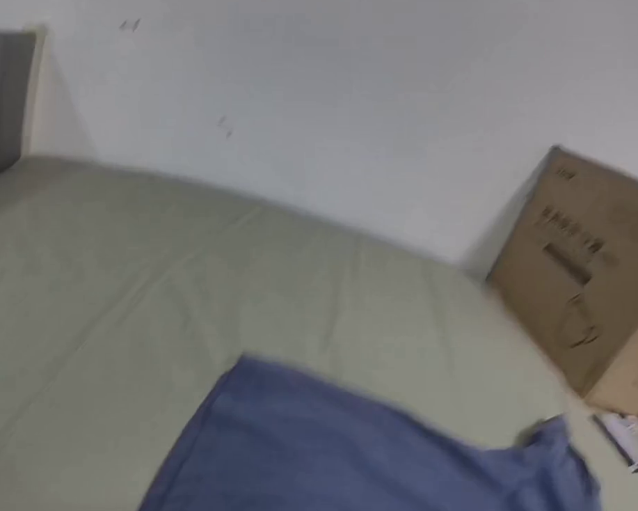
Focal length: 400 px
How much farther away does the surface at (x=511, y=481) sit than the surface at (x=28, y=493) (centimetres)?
approximately 19.0 cm
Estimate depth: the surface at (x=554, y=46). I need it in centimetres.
approximately 97.0 cm
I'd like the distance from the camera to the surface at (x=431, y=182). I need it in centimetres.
approximately 113.1 cm
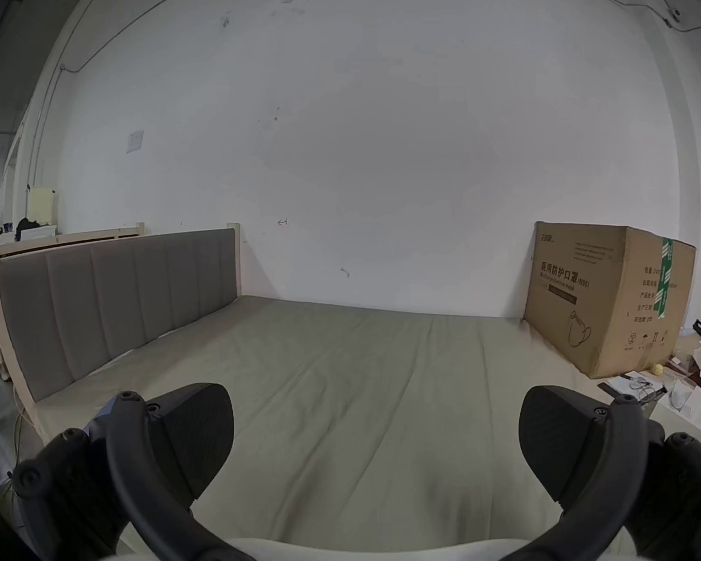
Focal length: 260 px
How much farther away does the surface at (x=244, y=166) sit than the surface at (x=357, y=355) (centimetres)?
approximately 41.4 cm
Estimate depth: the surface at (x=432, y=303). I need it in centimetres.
approximately 118.8 cm
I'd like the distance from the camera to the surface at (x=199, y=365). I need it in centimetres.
approximately 65.0 cm
